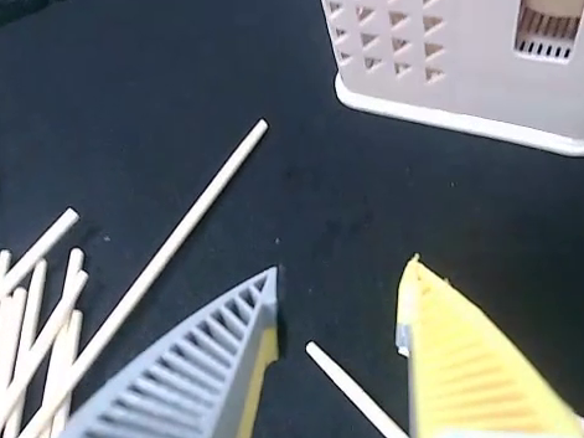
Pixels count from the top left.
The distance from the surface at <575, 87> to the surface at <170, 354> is 0.207 metres.
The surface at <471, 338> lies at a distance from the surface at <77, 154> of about 0.266 metres.
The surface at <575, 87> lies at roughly 0.231 metres from the camera.
